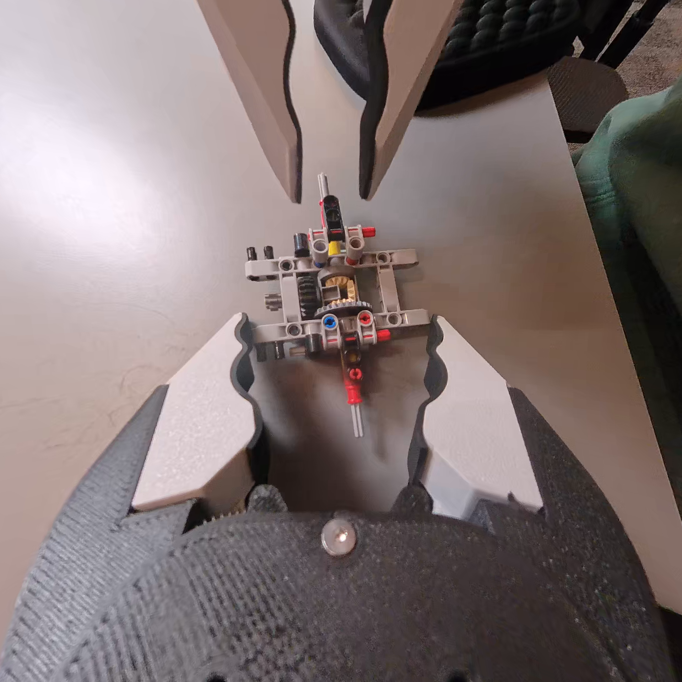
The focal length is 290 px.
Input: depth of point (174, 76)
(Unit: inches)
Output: 7.4in.
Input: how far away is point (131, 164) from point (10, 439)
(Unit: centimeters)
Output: 15.8cm.
